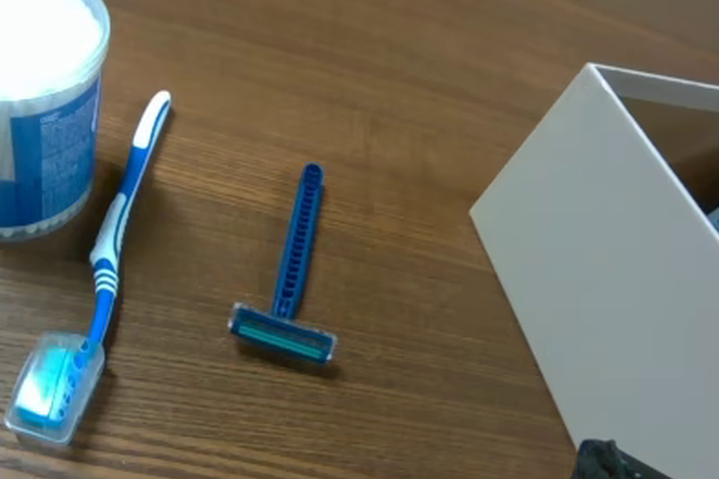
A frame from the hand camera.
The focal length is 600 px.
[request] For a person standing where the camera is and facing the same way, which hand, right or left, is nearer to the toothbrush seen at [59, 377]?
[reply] left
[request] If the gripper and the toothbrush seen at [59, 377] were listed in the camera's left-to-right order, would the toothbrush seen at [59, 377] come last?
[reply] no
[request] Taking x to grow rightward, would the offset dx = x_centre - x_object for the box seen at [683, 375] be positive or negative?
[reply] negative
